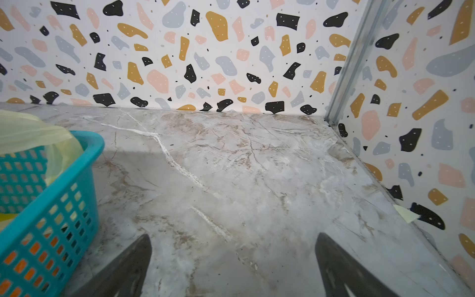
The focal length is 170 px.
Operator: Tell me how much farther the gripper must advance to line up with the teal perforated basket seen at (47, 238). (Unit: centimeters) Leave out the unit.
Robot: 2.2
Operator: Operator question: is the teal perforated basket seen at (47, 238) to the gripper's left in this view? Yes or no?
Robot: Yes.
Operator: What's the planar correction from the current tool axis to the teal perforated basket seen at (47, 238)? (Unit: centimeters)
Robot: 14.0 to the left, 2.7 down
